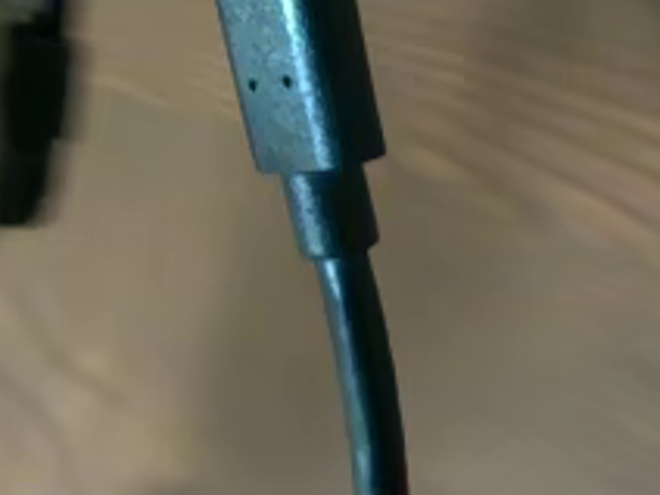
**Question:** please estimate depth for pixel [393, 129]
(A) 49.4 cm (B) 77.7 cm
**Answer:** A

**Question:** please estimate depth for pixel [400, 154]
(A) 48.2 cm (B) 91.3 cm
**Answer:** A

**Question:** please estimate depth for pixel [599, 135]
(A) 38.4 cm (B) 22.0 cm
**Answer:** A

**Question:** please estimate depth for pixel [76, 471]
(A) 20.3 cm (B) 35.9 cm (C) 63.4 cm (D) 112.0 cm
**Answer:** C

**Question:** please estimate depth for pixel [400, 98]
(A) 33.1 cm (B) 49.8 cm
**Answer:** B

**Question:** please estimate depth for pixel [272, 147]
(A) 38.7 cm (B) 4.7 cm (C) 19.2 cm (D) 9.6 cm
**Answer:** D

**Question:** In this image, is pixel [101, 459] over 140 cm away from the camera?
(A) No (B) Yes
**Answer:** A

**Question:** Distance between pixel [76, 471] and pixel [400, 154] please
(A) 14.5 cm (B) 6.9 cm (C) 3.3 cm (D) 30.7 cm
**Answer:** D

